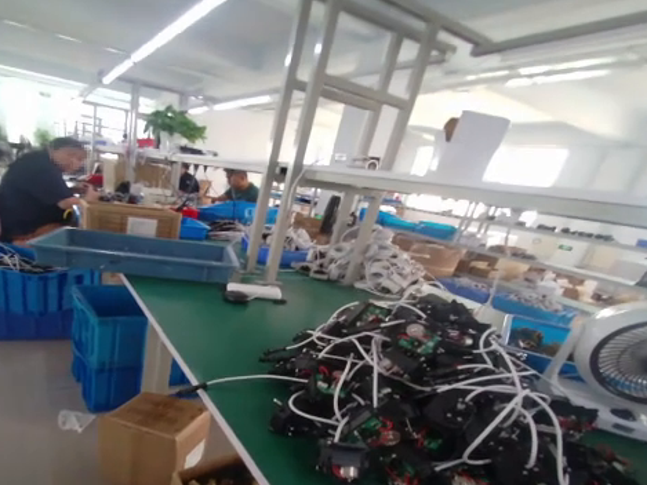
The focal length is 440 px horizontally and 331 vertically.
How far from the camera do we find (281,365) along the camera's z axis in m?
0.66

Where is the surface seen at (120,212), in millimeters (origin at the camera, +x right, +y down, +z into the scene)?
(-740, -127, 1589)

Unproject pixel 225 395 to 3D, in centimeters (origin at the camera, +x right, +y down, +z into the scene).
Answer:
(-14.8, 30.4, 59.1)

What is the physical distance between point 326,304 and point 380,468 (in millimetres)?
1013

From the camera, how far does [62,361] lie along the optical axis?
1.78 metres

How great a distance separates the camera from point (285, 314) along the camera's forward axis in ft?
4.64

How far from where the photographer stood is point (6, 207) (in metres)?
2.34

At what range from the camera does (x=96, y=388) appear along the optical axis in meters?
1.42

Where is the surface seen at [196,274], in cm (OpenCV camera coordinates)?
(-37.7, 13.3, 125.5)

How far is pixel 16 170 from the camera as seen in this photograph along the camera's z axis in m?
2.30

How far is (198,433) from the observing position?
1019 millimetres

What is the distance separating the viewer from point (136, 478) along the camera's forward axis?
3.085ft

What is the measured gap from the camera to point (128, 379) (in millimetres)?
1443
